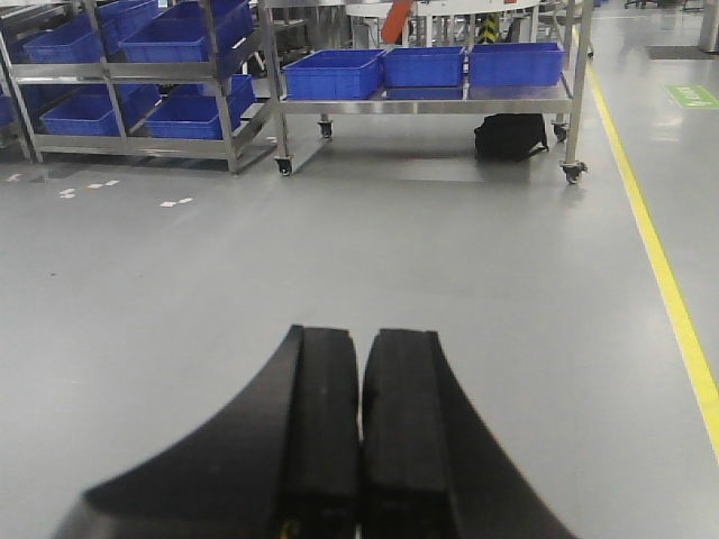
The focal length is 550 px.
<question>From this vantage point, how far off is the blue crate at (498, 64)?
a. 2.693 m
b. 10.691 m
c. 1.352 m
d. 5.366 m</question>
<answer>a</answer>
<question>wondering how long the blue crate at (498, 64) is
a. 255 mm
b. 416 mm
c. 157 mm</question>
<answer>b</answer>
